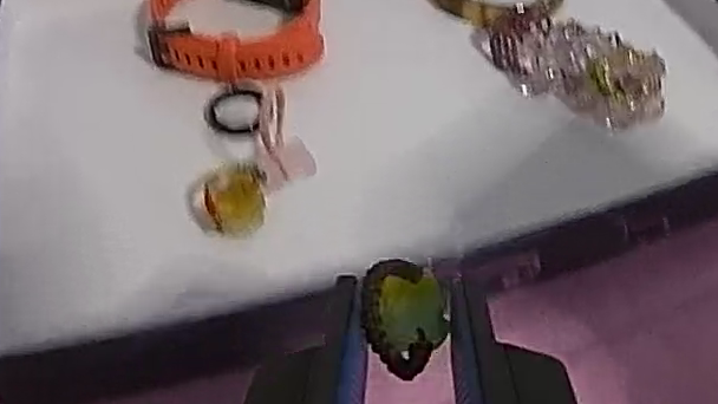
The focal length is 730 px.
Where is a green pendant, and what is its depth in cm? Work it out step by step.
Pixel: (408, 307)
Endpoints: (401, 261), (411, 378)
Size in the image = √((411 - 401)² + (378 - 261)²) = 117 px
Physical size ≈ 2.2 cm
Distance = focal length · physical size / size in the image = 730 · 2.2 / 117 = 13.7 cm
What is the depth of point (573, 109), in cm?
26.7
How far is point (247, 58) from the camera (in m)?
0.25
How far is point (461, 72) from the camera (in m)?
0.28
